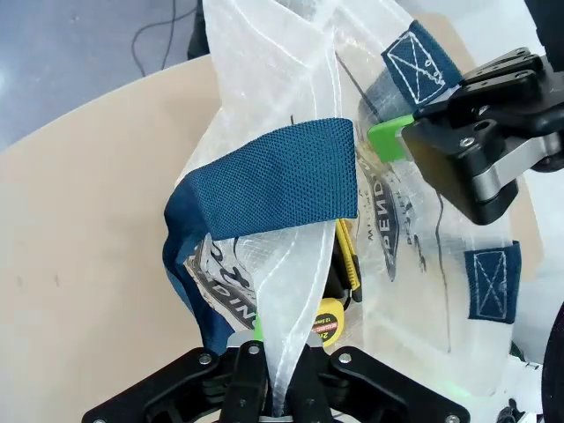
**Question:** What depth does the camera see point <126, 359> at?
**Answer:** Roughly 340mm.

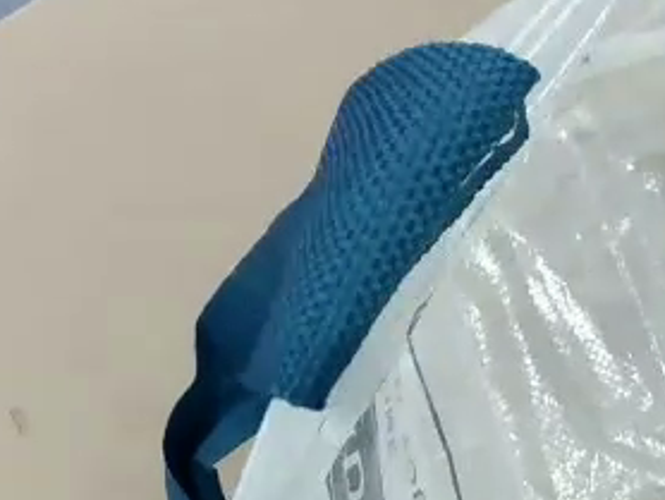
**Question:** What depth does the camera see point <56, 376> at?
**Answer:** Roughly 398mm.

